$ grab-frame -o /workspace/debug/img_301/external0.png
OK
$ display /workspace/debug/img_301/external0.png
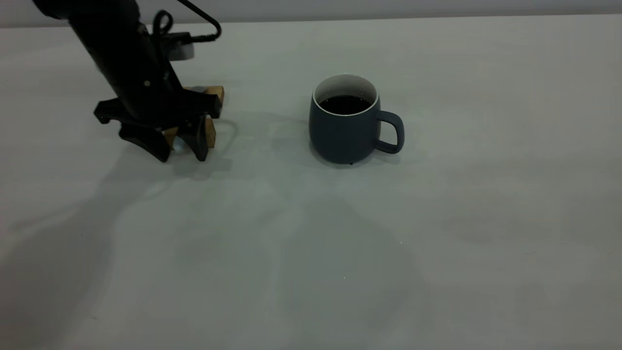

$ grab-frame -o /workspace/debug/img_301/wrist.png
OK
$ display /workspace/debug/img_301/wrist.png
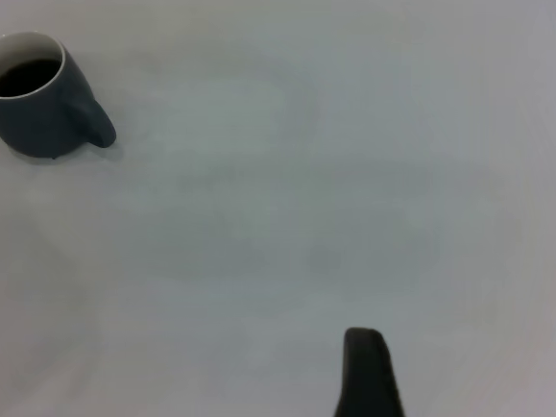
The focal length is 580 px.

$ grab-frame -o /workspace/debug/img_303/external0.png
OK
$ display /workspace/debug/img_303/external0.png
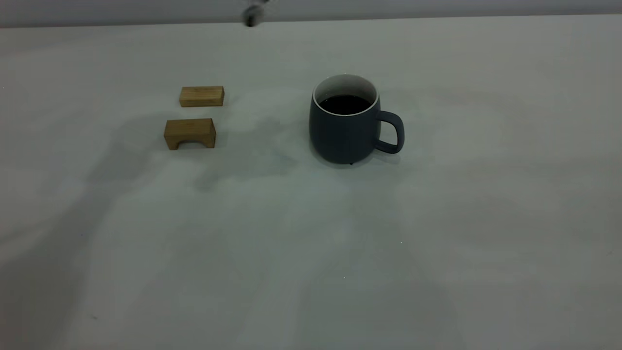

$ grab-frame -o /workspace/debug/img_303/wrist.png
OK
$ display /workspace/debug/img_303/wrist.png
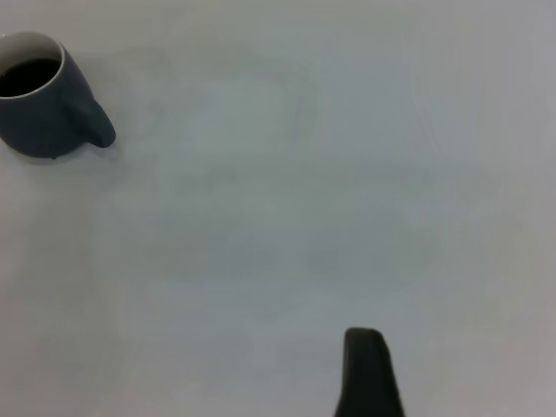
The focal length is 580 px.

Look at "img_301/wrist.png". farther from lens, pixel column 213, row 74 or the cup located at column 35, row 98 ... pixel column 213, row 74
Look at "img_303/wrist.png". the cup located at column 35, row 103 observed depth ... 0.494 metres
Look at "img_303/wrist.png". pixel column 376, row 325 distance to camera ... 0.490 metres
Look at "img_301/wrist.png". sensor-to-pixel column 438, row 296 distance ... 0.504 metres
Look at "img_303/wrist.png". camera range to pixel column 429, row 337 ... 0.486 metres
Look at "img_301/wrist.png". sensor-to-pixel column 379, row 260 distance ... 0.519 metres
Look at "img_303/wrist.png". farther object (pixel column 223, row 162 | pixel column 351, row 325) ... pixel column 223, row 162
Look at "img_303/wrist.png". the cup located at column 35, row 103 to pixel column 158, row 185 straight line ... 0.128 metres
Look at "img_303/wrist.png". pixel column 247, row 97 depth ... 0.604 metres
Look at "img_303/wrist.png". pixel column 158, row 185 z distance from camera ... 0.549 metres
